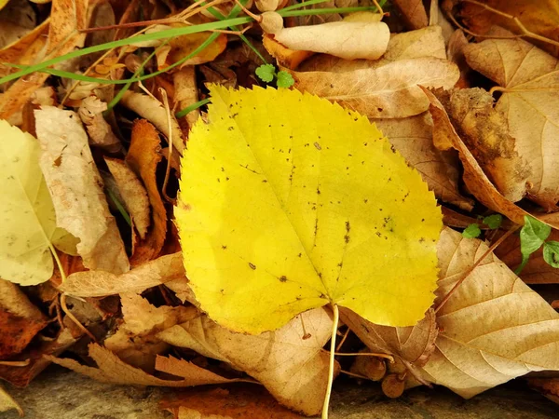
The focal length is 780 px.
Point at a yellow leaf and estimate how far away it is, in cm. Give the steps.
Position in the image: (303, 214)
Edges: (184, 156), (435, 281)
Size in pixels = sqrt((435 - 184)^2 + (281 - 156)^2) = 280 px
Physical size: about 7.0 cm
Distance = focal length * physical size / size in pixels = 780 * 7.0 / 280 = 19.5 cm
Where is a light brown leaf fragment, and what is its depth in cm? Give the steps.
Position in the image: (133, 373)
Edges: (46, 357), (232, 381)
Size in pixels = sqrt((232 - 46)^2 + (381 - 357)^2) = 188 px
Physical size: about 5.1 cm
Distance = focal length * physical size / size in pixels = 780 * 5.1 / 188 = 21.2 cm
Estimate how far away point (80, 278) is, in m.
0.206
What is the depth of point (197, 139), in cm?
19.4
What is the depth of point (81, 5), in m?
0.225
